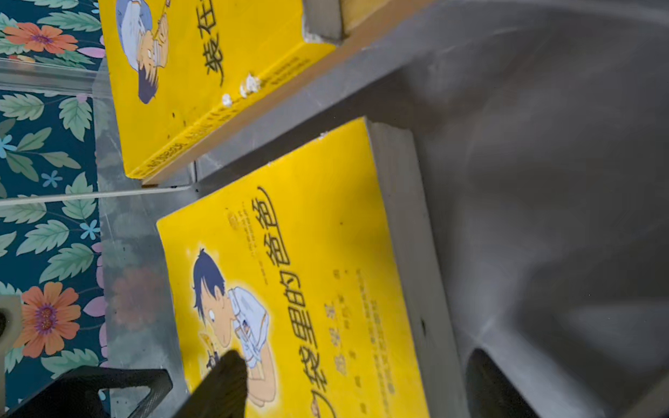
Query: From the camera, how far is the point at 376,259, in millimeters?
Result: Roughly 121 millimeters.
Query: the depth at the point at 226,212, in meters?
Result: Close to 0.194 meters.
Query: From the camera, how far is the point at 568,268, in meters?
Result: Close to 0.094 meters.
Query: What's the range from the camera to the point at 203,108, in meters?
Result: The point at 203,108 sits about 0.140 meters away.
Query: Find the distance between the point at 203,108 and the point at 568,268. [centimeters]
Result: Around 13.0 centimeters, point to point.
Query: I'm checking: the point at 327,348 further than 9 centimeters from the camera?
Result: Yes
